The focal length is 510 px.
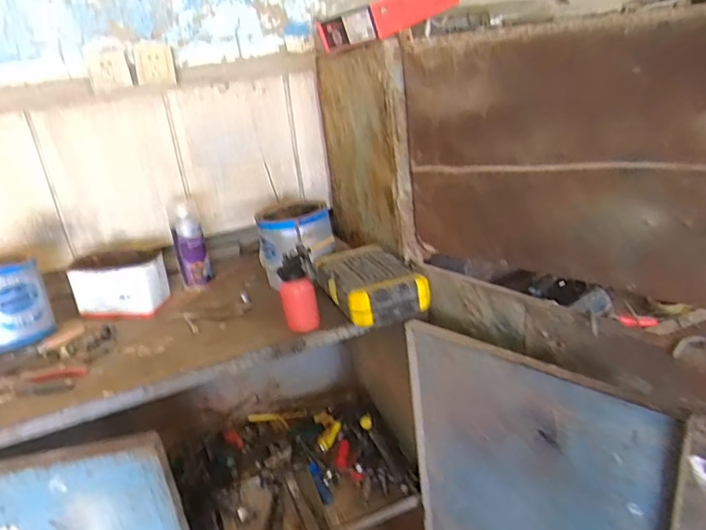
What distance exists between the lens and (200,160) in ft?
4.139

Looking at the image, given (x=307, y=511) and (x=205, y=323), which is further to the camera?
(x=307, y=511)

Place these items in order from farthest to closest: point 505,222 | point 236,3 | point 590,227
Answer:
point 236,3 → point 505,222 → point 590,227

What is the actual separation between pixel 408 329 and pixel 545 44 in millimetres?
521

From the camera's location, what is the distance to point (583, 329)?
772mm

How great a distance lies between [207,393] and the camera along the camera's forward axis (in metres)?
1.438

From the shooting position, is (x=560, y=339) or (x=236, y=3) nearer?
(x=560, y=339)

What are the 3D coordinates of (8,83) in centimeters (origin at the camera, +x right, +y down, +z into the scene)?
(-75.3, -39.6, 112.2)

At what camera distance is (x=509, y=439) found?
0.865m

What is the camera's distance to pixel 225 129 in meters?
1.250

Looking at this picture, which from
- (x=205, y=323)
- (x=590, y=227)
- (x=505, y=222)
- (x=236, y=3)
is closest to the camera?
(x=590, y=227)

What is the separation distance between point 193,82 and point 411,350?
80.2 centimetres

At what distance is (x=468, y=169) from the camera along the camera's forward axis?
863 mm

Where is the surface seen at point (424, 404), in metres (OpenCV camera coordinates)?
(0.138, 0.271, 0.999)

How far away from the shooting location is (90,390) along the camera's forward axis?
80.2 centimetres

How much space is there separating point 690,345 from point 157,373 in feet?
2.534

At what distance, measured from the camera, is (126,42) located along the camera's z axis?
1.176 meters

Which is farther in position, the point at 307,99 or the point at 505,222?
the point at 307,99

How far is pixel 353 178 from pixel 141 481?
2.446 feet

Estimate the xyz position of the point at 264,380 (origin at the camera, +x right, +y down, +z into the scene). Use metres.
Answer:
(-0.255, 0.335, 1.483)

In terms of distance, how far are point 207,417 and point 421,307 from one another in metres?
0.816

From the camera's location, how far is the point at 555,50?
691 mm

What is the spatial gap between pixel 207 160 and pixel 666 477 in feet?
3.642
